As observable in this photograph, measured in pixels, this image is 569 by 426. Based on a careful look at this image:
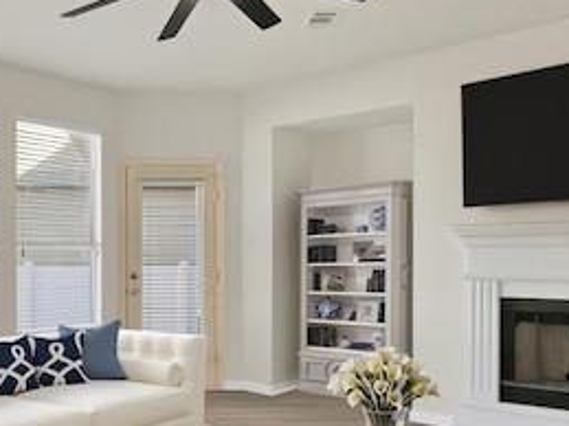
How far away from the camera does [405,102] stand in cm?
568

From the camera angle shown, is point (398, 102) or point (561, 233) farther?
point (398, 102)

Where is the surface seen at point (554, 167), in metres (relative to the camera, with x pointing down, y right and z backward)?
(-0.26, 1.66, -4.83)

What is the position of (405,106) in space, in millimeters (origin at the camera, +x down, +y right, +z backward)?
(-819, 894, -5757)

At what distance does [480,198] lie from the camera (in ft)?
16.8

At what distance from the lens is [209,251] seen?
21.2 feet

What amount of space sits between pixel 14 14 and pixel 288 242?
337 centimetres

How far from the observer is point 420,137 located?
5.57 metres

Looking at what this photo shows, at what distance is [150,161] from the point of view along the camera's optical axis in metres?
6.32

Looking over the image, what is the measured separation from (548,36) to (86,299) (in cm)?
405

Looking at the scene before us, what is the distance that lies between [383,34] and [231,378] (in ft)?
10.9

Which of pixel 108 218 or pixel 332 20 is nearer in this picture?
pixel 332 20

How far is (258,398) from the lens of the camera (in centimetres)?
605

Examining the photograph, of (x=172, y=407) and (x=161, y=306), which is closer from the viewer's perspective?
(x=172, y=407)

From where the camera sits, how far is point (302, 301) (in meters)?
6.54

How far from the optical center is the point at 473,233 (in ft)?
16.6

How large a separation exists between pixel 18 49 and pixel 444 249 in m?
3.51

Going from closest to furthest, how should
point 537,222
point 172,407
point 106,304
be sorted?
1. point 172,407
2. point 537,222
3. point 106,304

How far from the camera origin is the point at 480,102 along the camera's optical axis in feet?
17.0

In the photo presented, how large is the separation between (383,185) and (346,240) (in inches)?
28.8

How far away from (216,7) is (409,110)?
2.16 metres

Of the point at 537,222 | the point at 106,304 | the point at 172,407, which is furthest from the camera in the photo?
the point at 106,304

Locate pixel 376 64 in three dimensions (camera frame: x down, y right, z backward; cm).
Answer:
(-117, 68, -583)
